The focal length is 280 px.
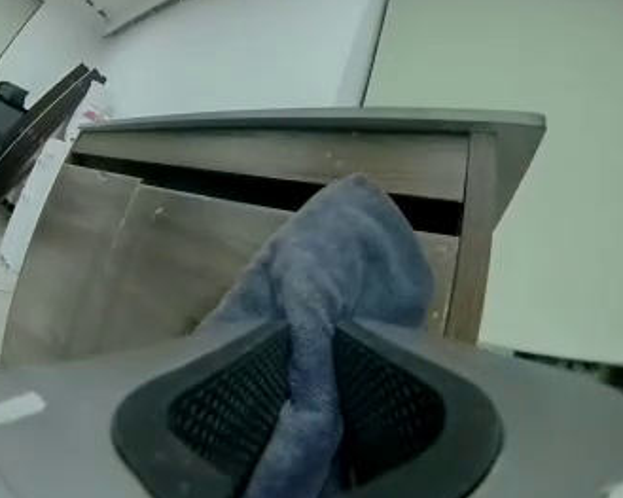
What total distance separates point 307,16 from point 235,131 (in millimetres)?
1284

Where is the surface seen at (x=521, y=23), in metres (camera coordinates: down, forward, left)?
(-0.909, 0.790, -0.917)

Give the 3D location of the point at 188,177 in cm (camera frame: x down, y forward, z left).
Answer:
(-8.1, 31.3, 14.7)

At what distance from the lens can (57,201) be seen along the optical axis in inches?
18.54

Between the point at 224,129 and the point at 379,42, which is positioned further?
the point at 379,42

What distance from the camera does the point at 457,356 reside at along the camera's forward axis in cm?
8.2

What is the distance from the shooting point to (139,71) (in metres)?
1.763

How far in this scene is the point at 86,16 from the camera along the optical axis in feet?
7.375

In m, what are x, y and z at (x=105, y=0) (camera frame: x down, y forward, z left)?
(-2.808, 2.125, 2.559)

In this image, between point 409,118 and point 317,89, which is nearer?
point 409,118

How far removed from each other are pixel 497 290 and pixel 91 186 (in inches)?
39.33

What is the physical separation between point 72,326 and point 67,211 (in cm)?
23.4

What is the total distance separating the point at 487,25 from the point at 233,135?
1.319m

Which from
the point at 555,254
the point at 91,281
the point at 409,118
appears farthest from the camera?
the point at 555,254

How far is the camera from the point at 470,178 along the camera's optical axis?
0.563 ft

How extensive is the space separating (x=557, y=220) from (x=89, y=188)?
1.154 meters

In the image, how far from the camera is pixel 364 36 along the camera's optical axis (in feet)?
3.260

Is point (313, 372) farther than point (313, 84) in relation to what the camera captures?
No

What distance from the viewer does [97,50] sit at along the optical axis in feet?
8.388

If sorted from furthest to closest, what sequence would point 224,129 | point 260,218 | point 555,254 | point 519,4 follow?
point 519,4 > point 555,254 > point 224,129 > point 260,218

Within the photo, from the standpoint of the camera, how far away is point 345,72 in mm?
927

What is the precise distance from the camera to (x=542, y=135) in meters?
0.153

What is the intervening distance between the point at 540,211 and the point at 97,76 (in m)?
3.357
